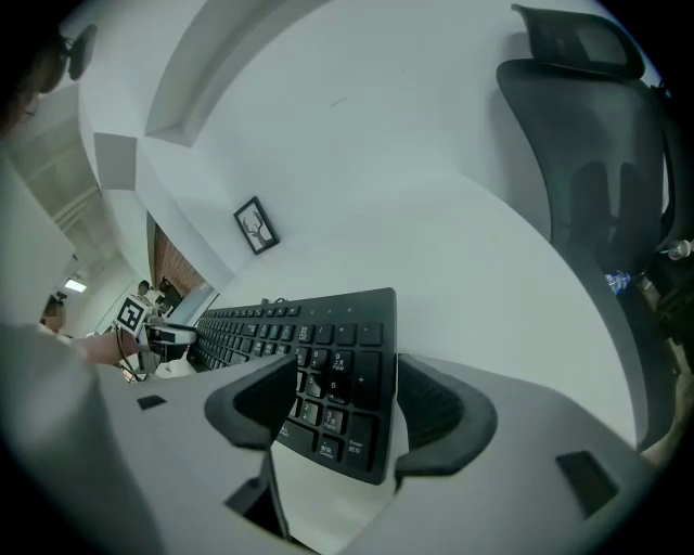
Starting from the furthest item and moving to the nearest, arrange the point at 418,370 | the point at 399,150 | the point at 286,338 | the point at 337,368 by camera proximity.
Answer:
1. the point at 399,150
2. the point at 286,338
3. the point at 337,368
4. the point at 418,370

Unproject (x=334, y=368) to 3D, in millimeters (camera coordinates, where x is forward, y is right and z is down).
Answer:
(104, -8, 65)

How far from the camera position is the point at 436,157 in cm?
32.9

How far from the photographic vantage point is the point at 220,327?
177 mm

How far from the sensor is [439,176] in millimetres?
356

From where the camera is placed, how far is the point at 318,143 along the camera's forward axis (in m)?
0.38

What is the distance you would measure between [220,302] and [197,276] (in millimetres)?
1268

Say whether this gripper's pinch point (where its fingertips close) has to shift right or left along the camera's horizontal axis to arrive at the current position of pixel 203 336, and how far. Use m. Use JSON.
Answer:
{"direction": "left", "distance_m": 0.223}

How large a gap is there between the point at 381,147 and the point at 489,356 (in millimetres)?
462

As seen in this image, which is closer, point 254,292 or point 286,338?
point 286,338

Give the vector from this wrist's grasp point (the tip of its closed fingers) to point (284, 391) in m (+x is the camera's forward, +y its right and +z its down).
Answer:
(-0.022, -0.030, 0.020)

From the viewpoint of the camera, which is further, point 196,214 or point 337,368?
point 196,214

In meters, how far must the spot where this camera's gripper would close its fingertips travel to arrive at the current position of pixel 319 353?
0.01

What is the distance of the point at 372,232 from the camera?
31.2cm

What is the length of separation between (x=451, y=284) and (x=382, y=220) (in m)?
0.22

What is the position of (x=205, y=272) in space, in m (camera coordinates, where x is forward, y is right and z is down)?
(0.692, -0.718, -0.004)

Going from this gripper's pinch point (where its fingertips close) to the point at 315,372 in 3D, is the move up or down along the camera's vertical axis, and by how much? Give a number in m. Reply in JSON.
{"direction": "down", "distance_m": 0.019}

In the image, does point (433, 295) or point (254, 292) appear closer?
point (433, 295)

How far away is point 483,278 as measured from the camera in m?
0.14

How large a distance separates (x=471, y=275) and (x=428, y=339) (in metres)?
0.08

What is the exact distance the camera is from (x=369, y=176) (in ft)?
1.35

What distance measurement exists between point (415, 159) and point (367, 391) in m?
0.47

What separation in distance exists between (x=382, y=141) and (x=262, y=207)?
0.47 meters

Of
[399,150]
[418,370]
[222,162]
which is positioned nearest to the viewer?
[418,370]

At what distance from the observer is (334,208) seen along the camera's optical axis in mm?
506

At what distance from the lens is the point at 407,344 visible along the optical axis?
0.434ft

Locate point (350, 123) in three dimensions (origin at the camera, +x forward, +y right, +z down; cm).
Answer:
(32.5, 1.3, -37.7)
